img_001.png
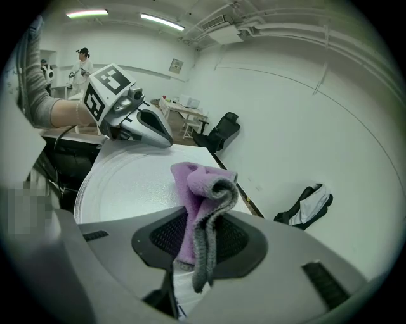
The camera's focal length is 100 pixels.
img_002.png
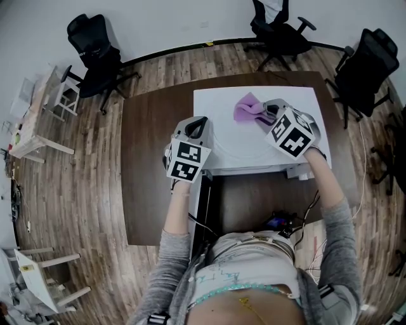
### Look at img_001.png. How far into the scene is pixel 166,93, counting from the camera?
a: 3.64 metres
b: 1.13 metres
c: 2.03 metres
a

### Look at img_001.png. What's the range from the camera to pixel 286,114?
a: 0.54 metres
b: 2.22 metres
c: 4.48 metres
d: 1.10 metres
d

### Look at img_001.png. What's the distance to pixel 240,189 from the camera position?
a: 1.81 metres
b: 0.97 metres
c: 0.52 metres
a

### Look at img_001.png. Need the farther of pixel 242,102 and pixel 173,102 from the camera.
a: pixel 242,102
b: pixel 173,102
b

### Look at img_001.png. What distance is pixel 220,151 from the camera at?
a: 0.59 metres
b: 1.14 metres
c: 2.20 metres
c

